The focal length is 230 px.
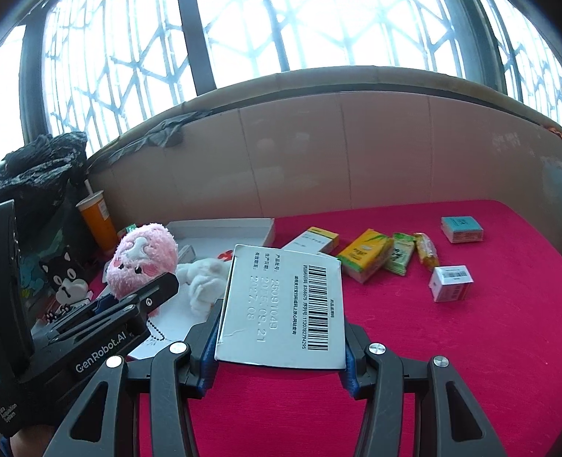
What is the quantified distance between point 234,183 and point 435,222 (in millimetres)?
428

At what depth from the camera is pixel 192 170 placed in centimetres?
47.6

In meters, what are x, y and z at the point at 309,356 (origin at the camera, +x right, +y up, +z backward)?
(0.011, -0.047, -0.074)

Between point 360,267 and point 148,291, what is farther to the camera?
point 360,267

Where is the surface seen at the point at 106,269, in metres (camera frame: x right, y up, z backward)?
(-0.398, -0.085, -0.398)

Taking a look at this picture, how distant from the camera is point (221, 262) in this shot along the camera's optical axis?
29.6 centimetres

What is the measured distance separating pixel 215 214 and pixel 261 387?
0.413 metres

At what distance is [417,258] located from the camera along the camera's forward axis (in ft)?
0.990

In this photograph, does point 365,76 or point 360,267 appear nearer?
point 360,267

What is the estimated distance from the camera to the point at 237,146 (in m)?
0.443

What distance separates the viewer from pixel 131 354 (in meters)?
0.225

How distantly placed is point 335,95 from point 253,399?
1.592 ft

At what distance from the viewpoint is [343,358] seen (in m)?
0.075

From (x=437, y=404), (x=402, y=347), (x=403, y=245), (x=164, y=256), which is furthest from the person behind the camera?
(x=403, y=245)

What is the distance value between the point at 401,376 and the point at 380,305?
0.216 metres

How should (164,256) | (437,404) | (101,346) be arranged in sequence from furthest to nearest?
(164,256)
(101,346)
(437,404)

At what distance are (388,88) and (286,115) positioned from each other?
240 mm

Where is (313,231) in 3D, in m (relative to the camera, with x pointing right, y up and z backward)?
(0.054, -0.005, -0.384)

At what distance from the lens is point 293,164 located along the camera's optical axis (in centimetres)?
45.1

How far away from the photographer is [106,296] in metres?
0.144

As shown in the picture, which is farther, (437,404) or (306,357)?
(306,357)

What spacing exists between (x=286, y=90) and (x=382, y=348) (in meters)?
0.473

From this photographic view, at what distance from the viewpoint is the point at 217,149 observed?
1.471 feet
